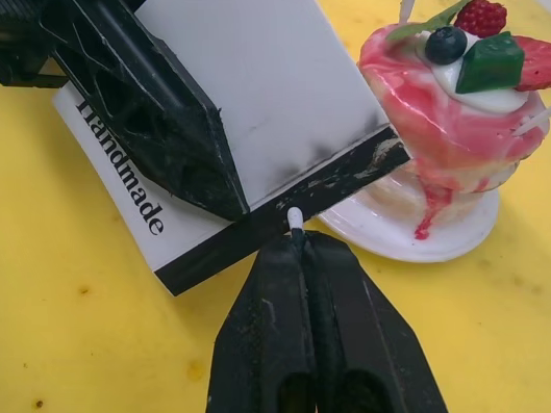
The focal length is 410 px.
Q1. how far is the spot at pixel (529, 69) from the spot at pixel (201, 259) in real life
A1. roughly 14.2 cm

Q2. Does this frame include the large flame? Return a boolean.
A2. false

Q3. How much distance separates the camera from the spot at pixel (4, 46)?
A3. roughly 11.2 cm

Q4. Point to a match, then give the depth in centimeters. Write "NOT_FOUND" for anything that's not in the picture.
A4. (295, 218), 10.7 cm

